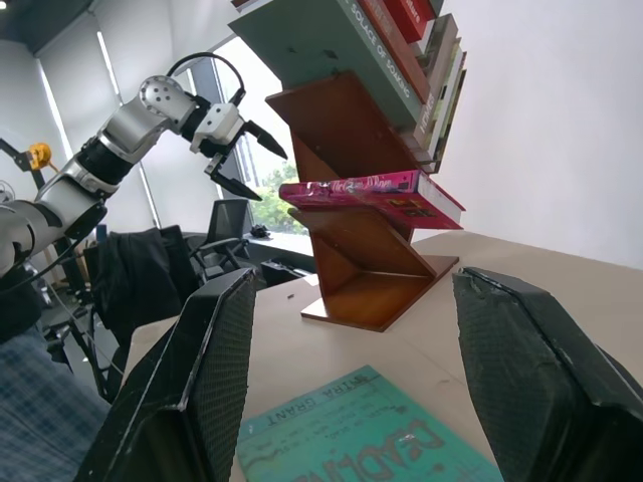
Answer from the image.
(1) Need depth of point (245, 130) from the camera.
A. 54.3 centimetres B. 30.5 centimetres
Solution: A. 54.3 centimetres
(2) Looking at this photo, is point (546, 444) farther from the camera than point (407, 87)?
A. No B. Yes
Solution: A. No
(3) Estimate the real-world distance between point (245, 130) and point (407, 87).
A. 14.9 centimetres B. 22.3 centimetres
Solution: B. 22.3 centimetres
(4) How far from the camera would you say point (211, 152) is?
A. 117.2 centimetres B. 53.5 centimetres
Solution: B. 53.5 centimetres
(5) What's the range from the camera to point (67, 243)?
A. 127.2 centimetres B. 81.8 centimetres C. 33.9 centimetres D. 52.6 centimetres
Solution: D. 52.6 centimetres
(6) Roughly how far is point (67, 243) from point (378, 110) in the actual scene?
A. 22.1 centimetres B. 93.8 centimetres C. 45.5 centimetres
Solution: C. 45.5 centimetres
